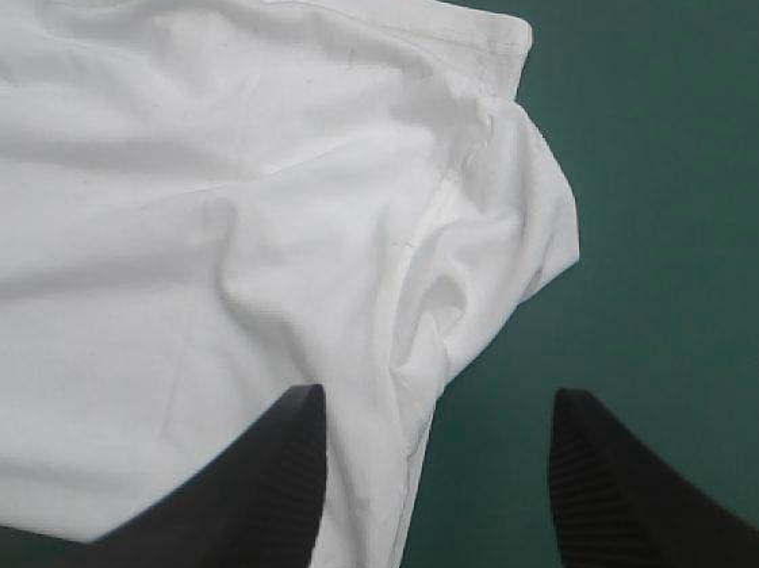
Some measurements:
find the forward offset of the T-shirt located at x=204, y=210 from the fingertips along the gripper's pointing direction
Round it.
=> ~10 inches.
Verify: TCP axis passes within 1.4 inches of the bunched sleeve located at x=521, y=225. Return a boolean.
=> False
Are you pointing at the T-shirt located at x=204, y=210 closely enough that the miss is under 2 inches? Return a boolean.
=> False
What's the along-axis gap between the gripper tips and the bunched sleeve located at x=521, y=225? Round it.
=> ~9 inches.
